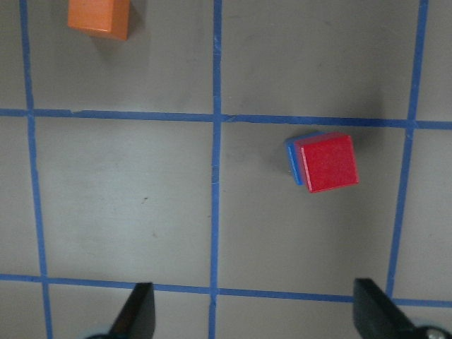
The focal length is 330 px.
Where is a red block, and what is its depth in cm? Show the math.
Position in the image: (325, 155)
Edges: (301, 167), (354, 156)
Span in pixels = √((354 - 301)² + (167 - 156)²) = 54 px
True span ≈ 5.1 cm
Distance = focal length · true span / span in pixels = 330 · 5.1 / 54 = 31.2 cm
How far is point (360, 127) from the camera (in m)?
0.406
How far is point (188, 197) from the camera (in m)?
0.436
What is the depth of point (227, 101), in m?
0.410
